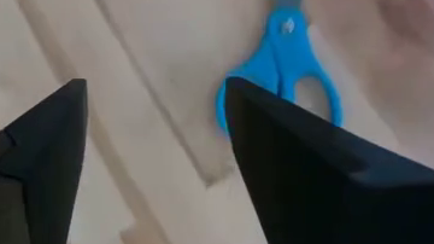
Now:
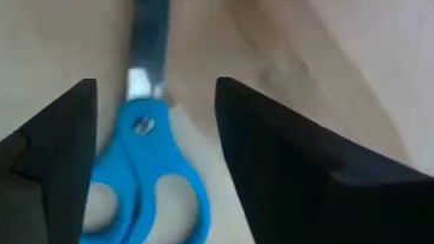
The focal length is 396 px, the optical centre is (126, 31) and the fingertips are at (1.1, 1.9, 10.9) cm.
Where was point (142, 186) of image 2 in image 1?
[284, 78]
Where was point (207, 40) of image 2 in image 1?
out of view
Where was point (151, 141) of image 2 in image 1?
[293, 43]
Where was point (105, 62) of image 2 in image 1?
out of view
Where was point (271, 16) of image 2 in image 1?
out of view
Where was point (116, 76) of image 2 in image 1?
out of view
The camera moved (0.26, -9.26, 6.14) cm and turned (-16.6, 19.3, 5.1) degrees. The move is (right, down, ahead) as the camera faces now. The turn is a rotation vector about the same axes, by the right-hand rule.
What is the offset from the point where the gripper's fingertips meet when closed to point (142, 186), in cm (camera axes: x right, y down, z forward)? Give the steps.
In image 1: (284, 78)
Lens distortion: small
Without the rotation = (284, 78) rotated by (16.6, -19.3, -5.1) degrees = (141, -45)
Parallax in y = -45 - 186 = -231 px
Pixels from centre = -45 - 31 = -76 px
Depth = (focal length · move down - pixels from centre · move ahead) / parallax = (396 · (-9.26) - (-76) · 6.14) / (-231) = (-3666.96 - (-466.64)) / (-231) = -3200.32 / (-231) = 13.9 cm
Right of the camera = (x - centre x) · depth / focal length = (142 - 126) · 13.9 / 396 = 0.6 cm
Down from the camera = (y - centre y) · depth / focal length = (186 - 31) · 13.9 / 396 = 5.4 cm
Offset = (right, down, depth) - fingertips = (0.6, 5.4, 13.9) - (1.1, 1.9, 10.9) = (-0.5, 3.5, 3.0) cm
Would closing now pinch that exact spot? no
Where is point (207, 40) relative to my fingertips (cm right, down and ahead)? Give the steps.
In image 1: out of view, so can't triangulate
Estimated depth ≈ 13.2 cm
Right of the camera = (x - centre x) · depth / focal length = (207 - 126) · 13.2 / 396 = 2.7 cm
Down from the camera = (y - centre y) · depth / focal length = (40 - 31) · 13.2 / 396 = 0.3 cm
Offset = (right, down, depth) - fingertips = (2.7, 0.3, 13.2) - (1.1, 1.9, 10.9) = (1.6, -1.6, 2.3) cm
Would closing now pinch that exact spot? no
